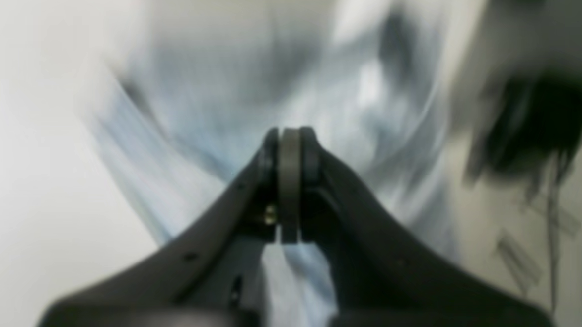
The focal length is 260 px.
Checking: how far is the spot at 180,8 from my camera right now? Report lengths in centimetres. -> 19 centimetres
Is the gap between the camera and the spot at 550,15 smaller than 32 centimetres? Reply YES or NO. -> YES
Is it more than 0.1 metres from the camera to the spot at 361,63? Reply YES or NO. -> YES
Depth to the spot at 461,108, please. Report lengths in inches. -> 6 inches
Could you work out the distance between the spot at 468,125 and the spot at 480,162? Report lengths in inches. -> 1 inch
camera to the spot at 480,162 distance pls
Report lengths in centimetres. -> 16 centimetres
